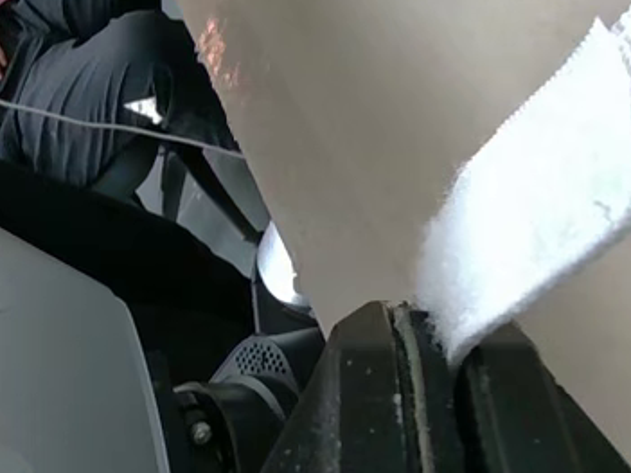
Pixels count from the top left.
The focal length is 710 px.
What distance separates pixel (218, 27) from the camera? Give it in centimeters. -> 25.0 centimeters
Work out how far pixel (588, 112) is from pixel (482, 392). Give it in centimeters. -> 2.8 centimeters
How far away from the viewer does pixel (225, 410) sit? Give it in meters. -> 0.281 meters
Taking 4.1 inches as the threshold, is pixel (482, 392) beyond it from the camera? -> no
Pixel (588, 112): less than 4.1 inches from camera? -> yes
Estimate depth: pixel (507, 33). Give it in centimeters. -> 15.8 centimeters
